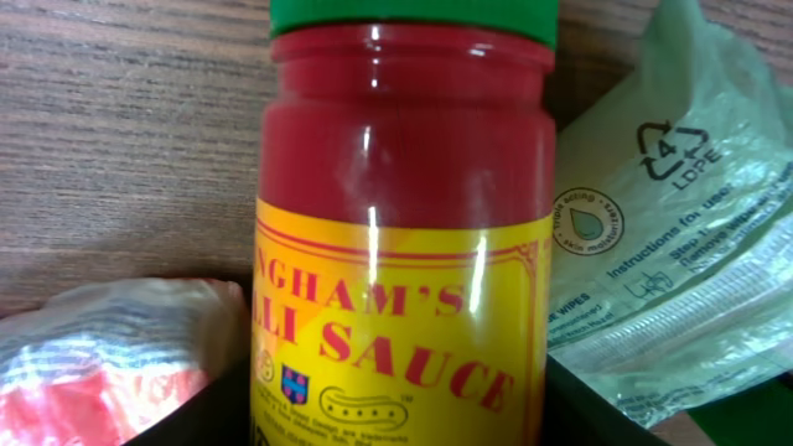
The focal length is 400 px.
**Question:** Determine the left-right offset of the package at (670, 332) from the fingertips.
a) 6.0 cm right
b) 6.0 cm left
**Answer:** a) 6.0 cm right

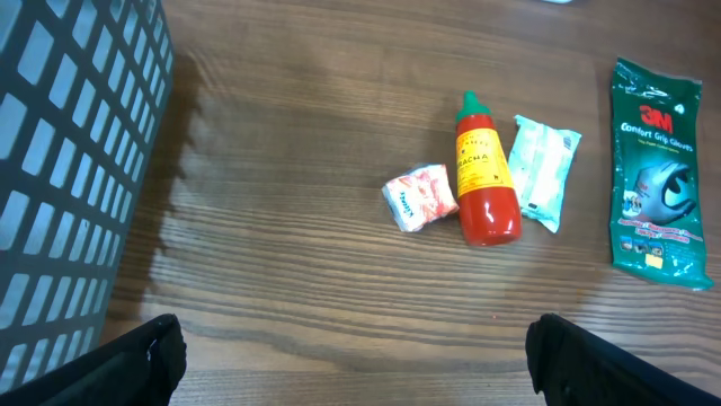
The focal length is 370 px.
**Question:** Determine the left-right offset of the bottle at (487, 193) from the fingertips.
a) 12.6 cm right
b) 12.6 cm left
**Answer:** a) 12.6 cm right

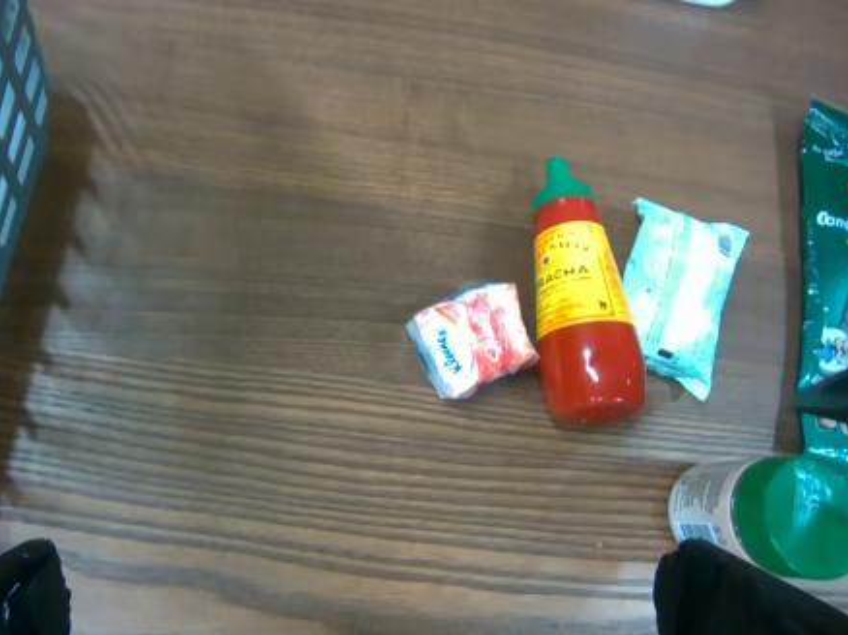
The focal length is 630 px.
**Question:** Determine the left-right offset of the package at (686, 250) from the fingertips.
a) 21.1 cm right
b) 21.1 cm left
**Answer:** a) 21.1 cm right

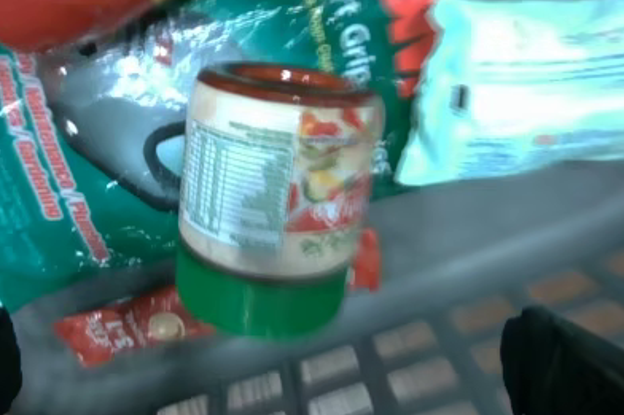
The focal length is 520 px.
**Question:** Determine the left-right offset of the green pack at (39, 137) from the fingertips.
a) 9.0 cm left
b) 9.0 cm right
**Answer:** a) 9.0 cm left

